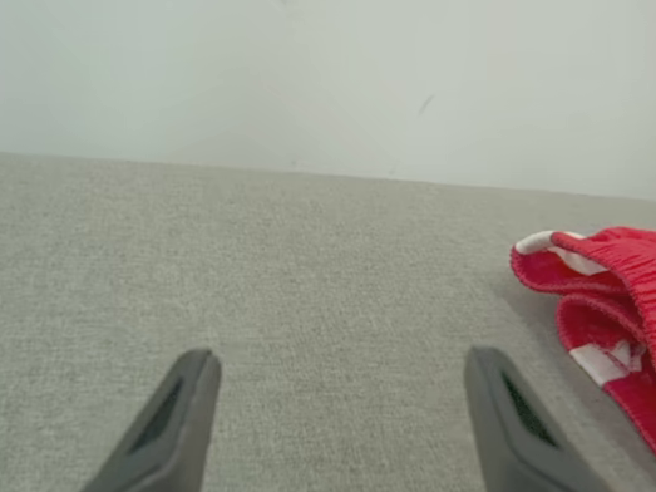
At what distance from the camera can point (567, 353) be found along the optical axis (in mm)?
248

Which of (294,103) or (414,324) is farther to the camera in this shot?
(294,103)

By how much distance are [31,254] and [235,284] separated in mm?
84

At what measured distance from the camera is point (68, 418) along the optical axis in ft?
0.59

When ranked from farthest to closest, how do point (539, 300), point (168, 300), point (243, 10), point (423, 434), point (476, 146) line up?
point (476, 146), point (243, 10), point (539, 300), point (168, 300), point (423, 434)

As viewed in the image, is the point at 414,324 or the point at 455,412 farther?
the point at 414,324

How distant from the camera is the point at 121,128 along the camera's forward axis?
0.54 meters

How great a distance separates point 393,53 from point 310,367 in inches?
16.22

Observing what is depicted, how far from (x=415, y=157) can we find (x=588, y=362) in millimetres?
404

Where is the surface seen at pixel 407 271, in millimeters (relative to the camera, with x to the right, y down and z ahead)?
(35, 12, 283)

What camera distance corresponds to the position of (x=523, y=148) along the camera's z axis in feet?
2.11

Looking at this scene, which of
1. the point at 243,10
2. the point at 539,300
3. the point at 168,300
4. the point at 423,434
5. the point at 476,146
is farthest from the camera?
the point at 476,146

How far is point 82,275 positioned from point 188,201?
8.6 cm

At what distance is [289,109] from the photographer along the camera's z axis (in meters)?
0.57

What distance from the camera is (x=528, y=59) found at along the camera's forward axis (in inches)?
23.36

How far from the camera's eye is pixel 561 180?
674 millimetres

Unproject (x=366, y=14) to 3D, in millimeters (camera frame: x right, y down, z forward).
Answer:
(32, -199, 538)

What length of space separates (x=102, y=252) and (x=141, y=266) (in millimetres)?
19

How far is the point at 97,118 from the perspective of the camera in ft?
1.76

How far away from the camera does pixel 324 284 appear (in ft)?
0.86

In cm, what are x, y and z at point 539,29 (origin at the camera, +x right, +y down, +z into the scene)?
(19.6, -20.2, 58.1)

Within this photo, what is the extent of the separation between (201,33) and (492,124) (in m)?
0.29

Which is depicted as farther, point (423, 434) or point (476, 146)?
point (476, 146)
